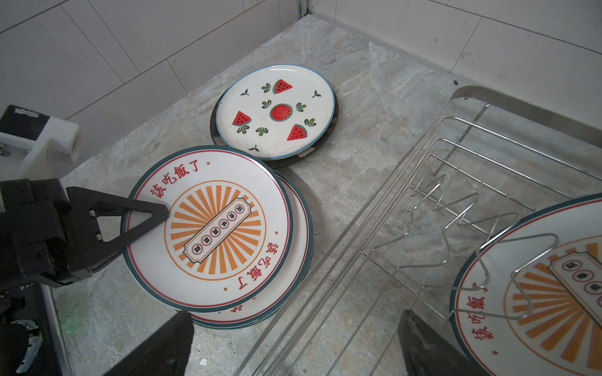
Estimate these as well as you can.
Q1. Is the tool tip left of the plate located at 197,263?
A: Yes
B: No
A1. B

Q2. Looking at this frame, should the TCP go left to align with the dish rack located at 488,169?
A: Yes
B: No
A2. B

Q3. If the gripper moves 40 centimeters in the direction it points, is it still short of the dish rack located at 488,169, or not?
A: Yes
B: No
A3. B

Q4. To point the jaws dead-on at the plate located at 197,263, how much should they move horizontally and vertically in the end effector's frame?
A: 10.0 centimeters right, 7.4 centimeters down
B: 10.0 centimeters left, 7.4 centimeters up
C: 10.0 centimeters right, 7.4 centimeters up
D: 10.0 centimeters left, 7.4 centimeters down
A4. D

